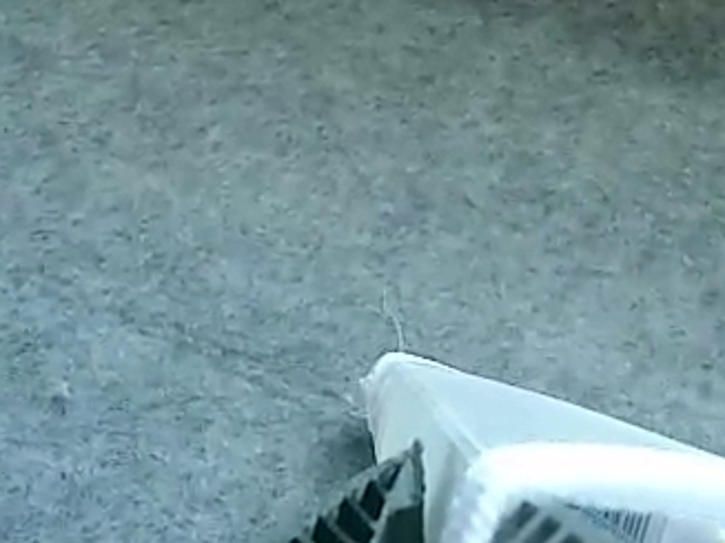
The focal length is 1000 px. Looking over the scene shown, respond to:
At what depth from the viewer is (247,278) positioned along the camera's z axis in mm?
339

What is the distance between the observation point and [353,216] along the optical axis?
354 mm

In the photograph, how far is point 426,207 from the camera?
0.356 m

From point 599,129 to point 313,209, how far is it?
4.49 inches

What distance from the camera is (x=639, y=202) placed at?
0.358 meters

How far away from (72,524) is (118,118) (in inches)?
6.02

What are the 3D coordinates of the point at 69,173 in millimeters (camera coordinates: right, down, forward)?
(-101, -33, 363)

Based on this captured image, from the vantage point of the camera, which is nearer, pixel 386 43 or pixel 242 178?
pixel 242 178

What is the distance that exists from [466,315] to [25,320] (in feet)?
0.461

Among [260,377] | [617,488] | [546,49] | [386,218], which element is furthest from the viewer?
[546,49]

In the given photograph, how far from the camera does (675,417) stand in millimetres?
310

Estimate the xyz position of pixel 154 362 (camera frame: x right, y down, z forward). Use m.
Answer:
(-0.065, 0.029, 0.322)

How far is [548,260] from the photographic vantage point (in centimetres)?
34.4

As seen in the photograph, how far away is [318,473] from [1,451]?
0.093 meters

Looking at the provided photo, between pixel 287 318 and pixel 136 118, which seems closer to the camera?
pixel 287 318

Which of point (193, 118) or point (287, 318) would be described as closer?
point (287, 318)

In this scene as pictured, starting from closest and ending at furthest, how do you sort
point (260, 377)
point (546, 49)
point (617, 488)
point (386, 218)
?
point (617, 488) < point (260, 377) < point (386, 218) < point (546, 49)

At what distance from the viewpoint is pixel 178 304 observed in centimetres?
33.3

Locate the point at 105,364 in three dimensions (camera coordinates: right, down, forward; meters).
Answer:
(-0.080, 0.029, 0.322)

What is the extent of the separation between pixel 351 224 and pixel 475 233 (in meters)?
0.043

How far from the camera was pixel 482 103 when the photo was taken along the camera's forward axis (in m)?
0.384

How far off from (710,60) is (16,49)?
0.880 ft

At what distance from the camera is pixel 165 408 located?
31.3 centimetres
